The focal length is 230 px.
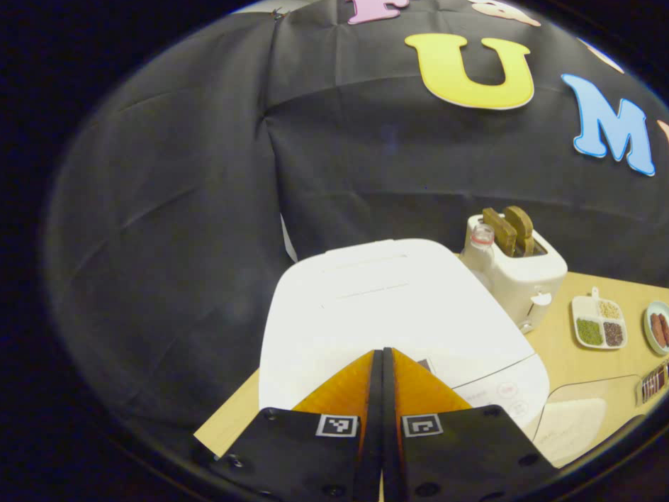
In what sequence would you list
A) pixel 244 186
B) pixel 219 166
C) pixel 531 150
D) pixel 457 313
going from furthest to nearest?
pixel 244 186, pixel 219 166, pixel 531 150, pixel 457 313

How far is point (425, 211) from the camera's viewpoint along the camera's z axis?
605 mm

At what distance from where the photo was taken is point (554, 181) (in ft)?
1.138

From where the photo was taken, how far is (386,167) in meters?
0.585

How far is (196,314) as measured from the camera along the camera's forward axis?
600 mm

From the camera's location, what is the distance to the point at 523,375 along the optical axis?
10.1 centimetres

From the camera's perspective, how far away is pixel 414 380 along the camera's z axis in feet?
0.315

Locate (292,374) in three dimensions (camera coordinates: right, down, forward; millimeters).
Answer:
(-43, 120, 169)

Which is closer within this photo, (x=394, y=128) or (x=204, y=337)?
(x=394, y=128)

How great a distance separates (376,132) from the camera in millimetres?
539

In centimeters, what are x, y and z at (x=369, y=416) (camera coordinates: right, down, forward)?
(0.9, 7.6, 6.8)

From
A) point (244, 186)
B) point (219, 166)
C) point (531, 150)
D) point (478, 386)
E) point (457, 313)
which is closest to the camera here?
point (478, 386)

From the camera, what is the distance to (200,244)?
60.0 centimetres

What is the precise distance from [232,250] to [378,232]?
1.594ft

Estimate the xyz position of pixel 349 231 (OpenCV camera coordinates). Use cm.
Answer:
(5.1, -7.6, 77.9)

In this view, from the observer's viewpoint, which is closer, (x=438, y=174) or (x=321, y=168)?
(x=438, y=174)

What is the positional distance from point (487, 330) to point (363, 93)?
26.59 inches

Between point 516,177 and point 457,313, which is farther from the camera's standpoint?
point 516,177

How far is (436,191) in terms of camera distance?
55.4cm

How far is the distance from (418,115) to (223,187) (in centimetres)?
60.3

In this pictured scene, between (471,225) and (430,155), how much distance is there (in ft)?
0.834

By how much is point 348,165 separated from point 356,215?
0.188 m

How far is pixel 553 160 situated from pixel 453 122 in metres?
0.290
